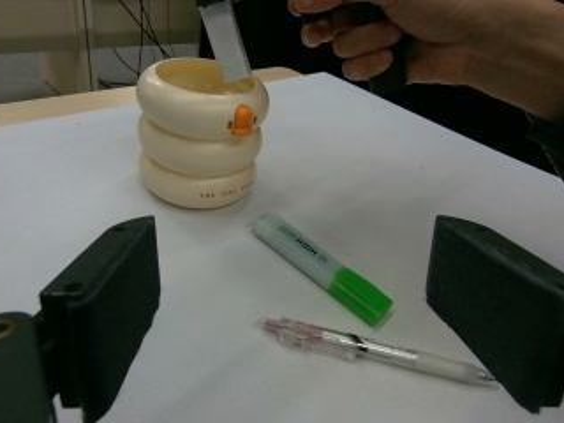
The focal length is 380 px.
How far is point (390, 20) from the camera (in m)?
0.235
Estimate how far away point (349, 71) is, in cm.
26.3
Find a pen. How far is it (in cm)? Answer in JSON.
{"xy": [302, 335], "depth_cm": 23.7}
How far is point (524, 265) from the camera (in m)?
0.071
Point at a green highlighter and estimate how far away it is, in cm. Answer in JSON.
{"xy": [348, 286], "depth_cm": 26.5}
